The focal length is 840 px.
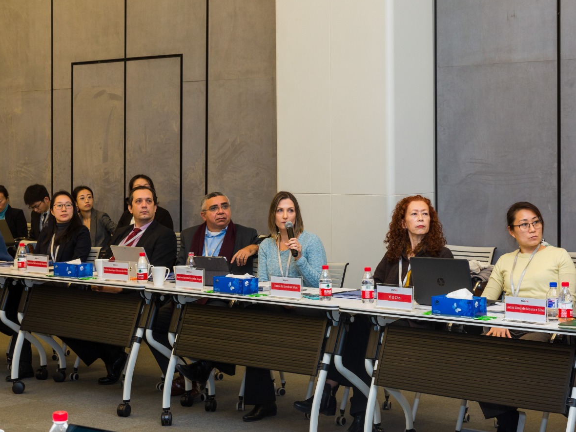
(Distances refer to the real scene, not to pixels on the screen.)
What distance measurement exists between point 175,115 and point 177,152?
35 cm

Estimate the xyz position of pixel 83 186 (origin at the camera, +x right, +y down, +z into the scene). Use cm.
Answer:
(-190, -28, 789)

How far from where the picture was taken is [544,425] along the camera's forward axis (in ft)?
12.4

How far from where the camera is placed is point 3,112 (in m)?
9.25

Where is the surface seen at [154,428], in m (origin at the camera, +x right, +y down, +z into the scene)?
(-0.72, 1.14, 4.54)

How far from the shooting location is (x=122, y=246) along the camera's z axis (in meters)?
5.33

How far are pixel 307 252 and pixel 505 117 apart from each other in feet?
7.50

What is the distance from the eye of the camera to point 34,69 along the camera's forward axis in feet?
29.4

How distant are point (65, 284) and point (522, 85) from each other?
3.59 meters

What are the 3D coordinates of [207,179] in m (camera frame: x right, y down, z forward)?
(-0.75, -0.33, 7.81)

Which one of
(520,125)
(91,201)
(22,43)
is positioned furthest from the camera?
(22,43)

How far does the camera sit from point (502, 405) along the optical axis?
3.68 meters

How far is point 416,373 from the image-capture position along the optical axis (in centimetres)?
387

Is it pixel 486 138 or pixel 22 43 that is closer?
pixel 486 138

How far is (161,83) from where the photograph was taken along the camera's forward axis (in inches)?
318

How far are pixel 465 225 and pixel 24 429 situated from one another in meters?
3.62

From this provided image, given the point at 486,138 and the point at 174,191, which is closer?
the point at 486,138

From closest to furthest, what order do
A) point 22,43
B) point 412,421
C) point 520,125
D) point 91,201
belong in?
point 412,421 < point 520,125 < point 91,201 < point 22,43

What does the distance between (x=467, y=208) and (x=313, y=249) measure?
6.72 ft

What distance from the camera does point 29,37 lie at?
8973 mm

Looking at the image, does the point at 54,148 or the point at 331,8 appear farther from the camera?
the point at 54,148

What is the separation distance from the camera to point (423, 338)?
12.8 ft

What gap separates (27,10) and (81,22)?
80 centimetres
